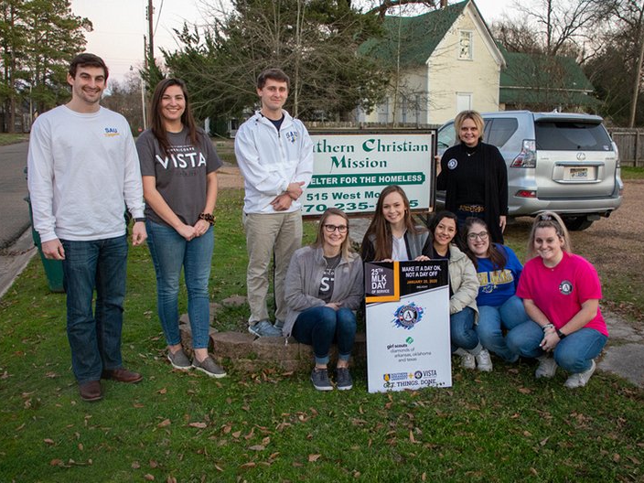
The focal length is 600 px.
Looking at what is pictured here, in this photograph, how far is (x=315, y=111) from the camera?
801 inches

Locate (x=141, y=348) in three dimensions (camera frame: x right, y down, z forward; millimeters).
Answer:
(-1443, 851, 4743)

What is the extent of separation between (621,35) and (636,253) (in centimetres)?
3228

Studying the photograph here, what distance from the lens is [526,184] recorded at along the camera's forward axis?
8.52 m

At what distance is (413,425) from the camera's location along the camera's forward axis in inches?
140

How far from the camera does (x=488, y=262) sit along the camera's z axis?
4549 millimetres

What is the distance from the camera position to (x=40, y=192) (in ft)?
11.3

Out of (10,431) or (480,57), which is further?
(480,57)

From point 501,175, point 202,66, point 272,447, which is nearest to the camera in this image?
point 272,447

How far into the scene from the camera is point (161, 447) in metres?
3.29

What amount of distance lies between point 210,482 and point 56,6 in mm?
67517

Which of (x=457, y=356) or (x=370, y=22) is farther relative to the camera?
(x=370, y=22)

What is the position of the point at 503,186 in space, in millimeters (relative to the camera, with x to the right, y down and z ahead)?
(1554, -474, 5115)

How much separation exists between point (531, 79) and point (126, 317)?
91.8 ft

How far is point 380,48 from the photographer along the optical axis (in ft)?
72.8

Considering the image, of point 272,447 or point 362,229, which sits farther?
point 362,229

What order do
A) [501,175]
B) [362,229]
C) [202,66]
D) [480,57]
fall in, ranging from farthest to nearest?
[480,57] > [202,66] > [362,229] > [501,175]

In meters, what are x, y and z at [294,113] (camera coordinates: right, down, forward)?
(-0.84, -3.83, 17.87)

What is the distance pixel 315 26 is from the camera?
18467 mm

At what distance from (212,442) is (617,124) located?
40.8 metres

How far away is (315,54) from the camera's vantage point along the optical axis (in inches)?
704

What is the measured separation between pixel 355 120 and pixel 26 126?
6137 centimetres

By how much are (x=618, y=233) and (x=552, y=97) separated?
2063 centimetres
